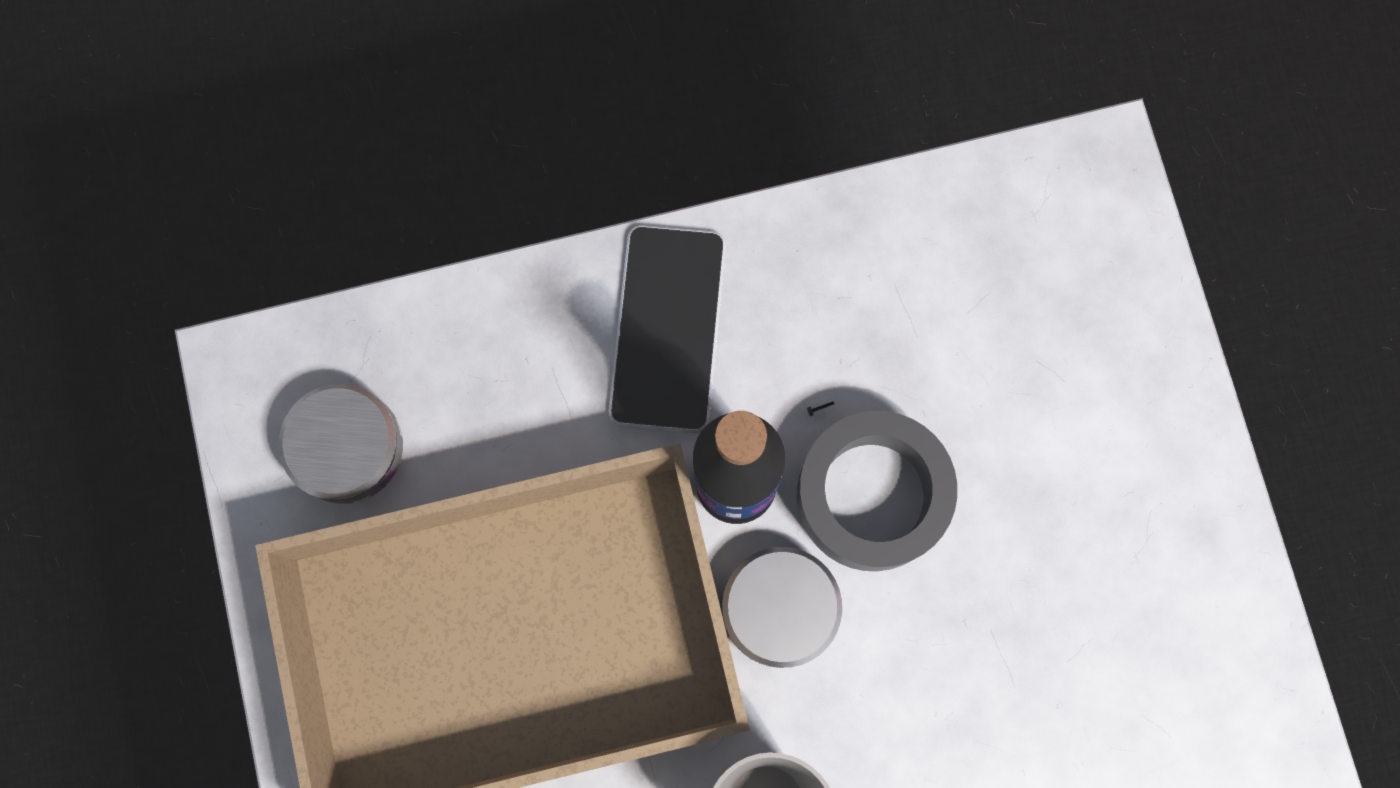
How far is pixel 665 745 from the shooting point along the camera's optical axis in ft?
3.209

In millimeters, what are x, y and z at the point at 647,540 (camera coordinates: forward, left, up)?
(1075, 38, -107)

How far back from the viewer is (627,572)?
1.071 metres

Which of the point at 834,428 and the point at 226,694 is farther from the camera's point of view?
the point at 226,694

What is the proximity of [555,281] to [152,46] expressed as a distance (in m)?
1.153

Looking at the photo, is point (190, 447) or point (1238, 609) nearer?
point (1238, 609)

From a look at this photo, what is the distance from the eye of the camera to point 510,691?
1057 millimetres

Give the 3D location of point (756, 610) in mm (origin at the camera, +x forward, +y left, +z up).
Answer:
(1033, -40, -153)

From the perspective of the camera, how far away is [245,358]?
1.107 m

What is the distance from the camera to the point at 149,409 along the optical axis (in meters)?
1.904

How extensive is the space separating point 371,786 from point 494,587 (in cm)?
16.4

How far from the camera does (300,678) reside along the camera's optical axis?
101.2cm

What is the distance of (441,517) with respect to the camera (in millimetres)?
1038

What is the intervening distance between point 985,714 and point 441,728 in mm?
391

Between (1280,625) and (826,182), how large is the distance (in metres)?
0.466

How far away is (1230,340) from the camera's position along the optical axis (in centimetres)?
190.3

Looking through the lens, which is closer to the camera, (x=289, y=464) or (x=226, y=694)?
(x=289, y=464)
